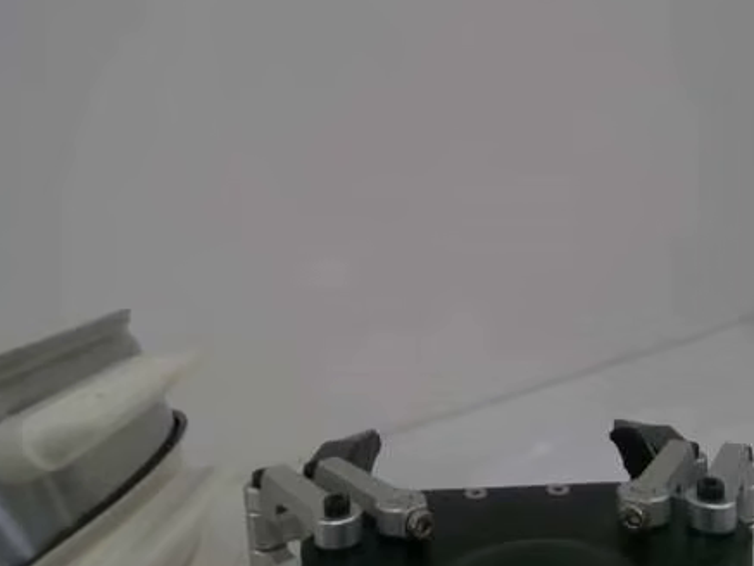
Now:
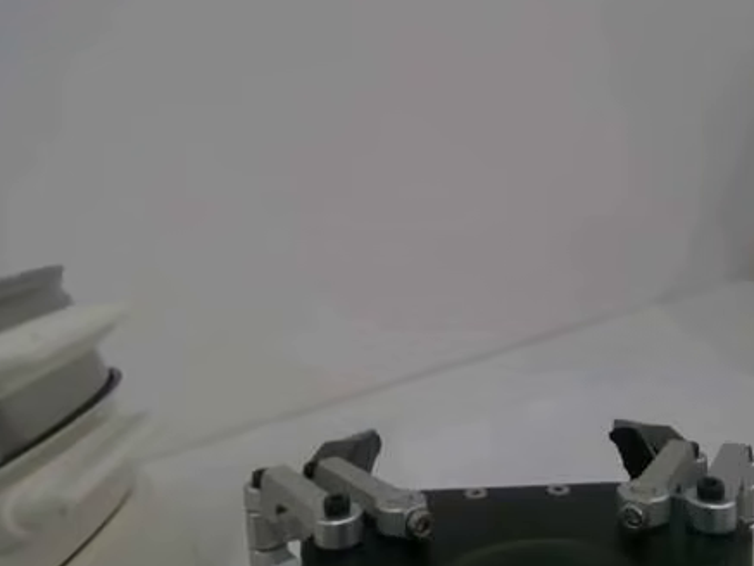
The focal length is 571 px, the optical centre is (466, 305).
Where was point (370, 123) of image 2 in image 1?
[432, 143]
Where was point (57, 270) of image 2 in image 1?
[124, 315]
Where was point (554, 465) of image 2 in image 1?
hidden
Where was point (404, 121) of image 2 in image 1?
[467, 140]
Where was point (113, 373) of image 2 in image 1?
[178, 417]
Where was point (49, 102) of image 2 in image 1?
[115, 136]
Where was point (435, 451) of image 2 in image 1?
hidden
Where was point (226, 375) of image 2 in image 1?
[289, 404]
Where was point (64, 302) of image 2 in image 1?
[132, 350]
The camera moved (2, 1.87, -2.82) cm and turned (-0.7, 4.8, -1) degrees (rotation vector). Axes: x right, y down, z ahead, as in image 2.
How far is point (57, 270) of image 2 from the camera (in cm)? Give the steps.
In image 1: (124, 315)
Lens distortion: small
Without the rotation = (124, 315) rotated by (0.7, -4.8, 1) degrees = (55, 302)
Parallax in y = 302 - 270 = 32 px
Pixels from centre = 302 - 305 = -3 px
Depth = (focal length * move down - pixels from centre * move ahead) / parallax = (571 * 1.87 - (-3) * (-2.82)) / 32 = (1067.77 - 8.46) / 32 = 1059.31 / 32 = 33.1 cm
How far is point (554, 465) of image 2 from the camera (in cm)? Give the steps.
In image 1: hidden, so can't triangulate
Depth: about 37.7 cm
